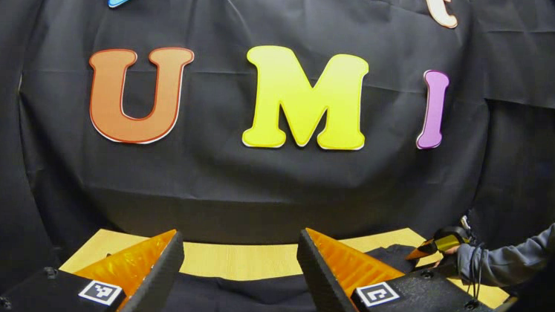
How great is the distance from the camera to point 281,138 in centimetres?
55.6

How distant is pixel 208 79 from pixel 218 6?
21.7 cm

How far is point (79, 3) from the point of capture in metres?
0.328

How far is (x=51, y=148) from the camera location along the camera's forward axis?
0.395 meters

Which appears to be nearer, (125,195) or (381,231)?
(125,195)

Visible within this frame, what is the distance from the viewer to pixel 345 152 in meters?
0.609

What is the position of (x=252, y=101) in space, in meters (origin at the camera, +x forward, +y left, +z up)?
(0.518, 0.055, 0.139)

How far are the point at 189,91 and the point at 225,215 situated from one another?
34.6 cm

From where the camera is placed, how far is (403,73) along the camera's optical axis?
1.954ft

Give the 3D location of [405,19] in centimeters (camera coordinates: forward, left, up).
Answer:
(57.5, -44.0, 48.5)

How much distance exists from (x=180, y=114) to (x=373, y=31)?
591mm

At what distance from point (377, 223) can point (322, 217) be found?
0.739ft

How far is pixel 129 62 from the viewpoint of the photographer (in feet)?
1.382

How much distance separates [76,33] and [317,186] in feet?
2.548

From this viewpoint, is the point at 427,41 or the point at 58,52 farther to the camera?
the point at 427,41

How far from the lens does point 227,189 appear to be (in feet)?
1.781

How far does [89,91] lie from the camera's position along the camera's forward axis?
0.407 meters

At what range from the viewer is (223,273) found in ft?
1.618

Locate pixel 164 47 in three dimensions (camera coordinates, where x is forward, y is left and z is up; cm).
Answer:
(44.0, 25.0, 27.8)

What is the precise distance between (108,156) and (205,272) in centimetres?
38.5
